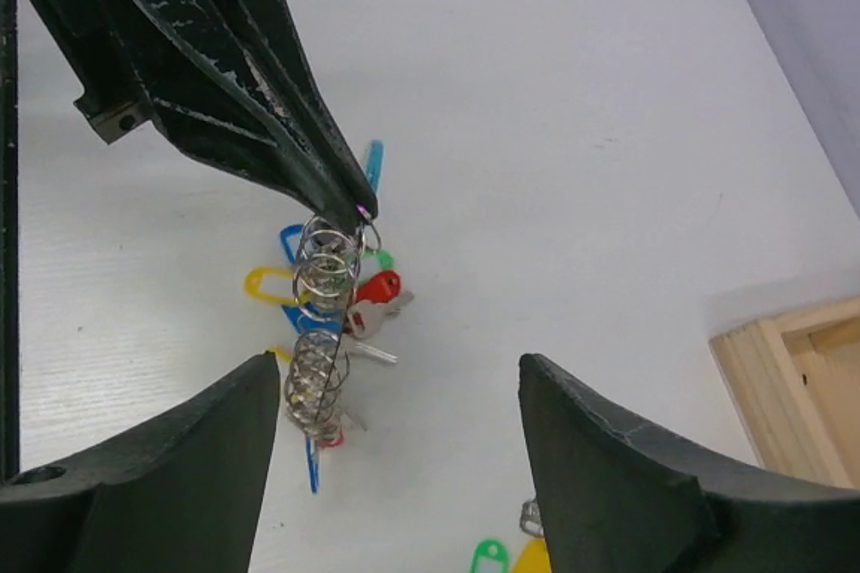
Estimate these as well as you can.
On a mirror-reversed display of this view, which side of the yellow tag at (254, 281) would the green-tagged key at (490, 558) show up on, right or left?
left
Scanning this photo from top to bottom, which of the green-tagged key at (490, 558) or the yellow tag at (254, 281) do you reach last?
the green-tagged key
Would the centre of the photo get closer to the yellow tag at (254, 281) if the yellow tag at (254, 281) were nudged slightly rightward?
yes
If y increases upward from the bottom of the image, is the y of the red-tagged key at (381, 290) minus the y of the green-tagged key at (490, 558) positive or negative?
positive
